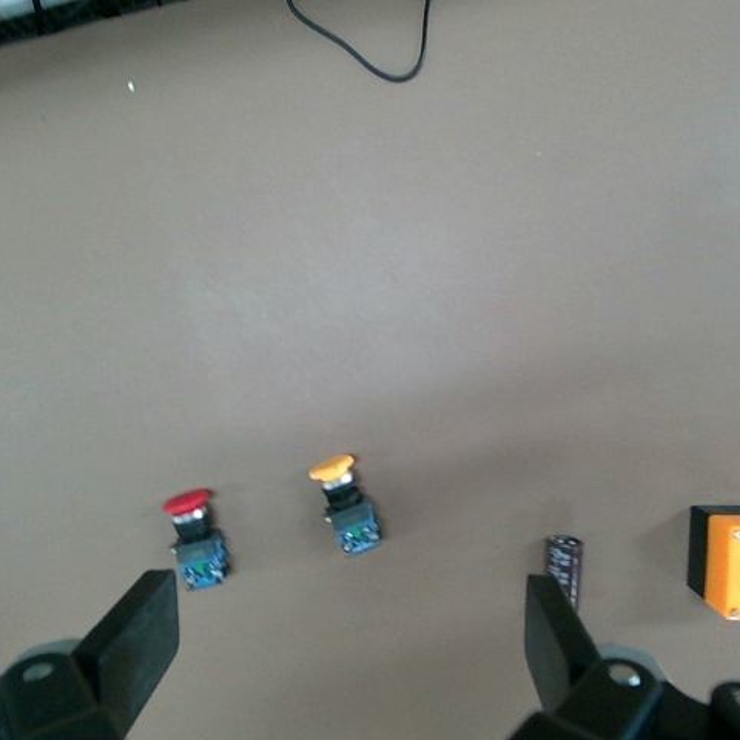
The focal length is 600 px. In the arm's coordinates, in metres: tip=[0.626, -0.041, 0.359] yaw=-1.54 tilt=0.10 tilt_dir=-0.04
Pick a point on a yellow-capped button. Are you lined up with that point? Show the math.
Yellow-capped button: at (336, 466)
Spot straight below the gripper: (378, 431)
Gap right in the picture ≈ -0.035 m
Gap up in the picture ≈ -0.026 m
Picture right, in the arm's axes = (cos(yaw), sin(yaw)) = (cos(-1.54), sin(-1.54)) = (0.031, -1.000)
Picture up, in the arm's axes = (-sin(yaw), cos(yaw)) = (1.000, 0.031)
Move = gap right · picture right + gap up · picture up = -0.035 · (0.031, -1.000) + (-0.026) · (1.000, 0.031) = (-0.027, 0.034) m
Goal = tip + move = (0.626, -0.041) + (-0.027, 0.034) = (0.599, -0.007) m
Length of the move = √((-0.027)² + 0.034²) = 0.043 m
Lined up (within 0.02 m)? 0.043 ≥ 0.02, so no
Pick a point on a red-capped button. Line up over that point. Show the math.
Red-capped button: at (185, 501)
Spot straight below the gripper: (378, 431)
Gap right in the picture ≈ -0.164 m
Gap up in the picture ≈ -0.056 m
Picture right, in the arm's axes = (cos(yaw), sin(yaw)) = (cos(-1.54), sin(-1.54)) = (0.031, -1.000)
Picture up, in the arm's axes = (-sin(yaw), cos(yaw)) = (1.000, 0.031)
Move = gap right · picture right + gap up · picture up = -0.164 · (0.031, -1.000) + (-0.056) · (1.000, 0.031) = (-0.061, 0.162) m
Goal = tip + move = (0.626, -0.041) + (-0.061, 0.162) = (0.565, 0.121) m
Length of the move = √((-0.061)² + 0.162²) = 0.173 m
Lined up before moving (within 0.02 m)? 0.173 ≥ 0.02, so no
